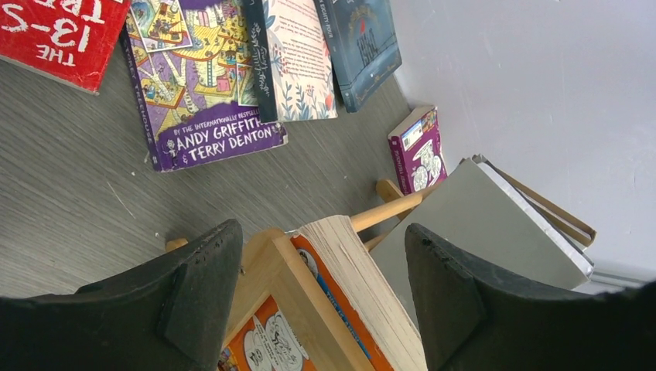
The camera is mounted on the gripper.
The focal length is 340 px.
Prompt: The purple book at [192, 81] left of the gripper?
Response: yep

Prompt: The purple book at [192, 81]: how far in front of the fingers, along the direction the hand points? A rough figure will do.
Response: ~7 inches

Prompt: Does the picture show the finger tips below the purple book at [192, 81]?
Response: yep

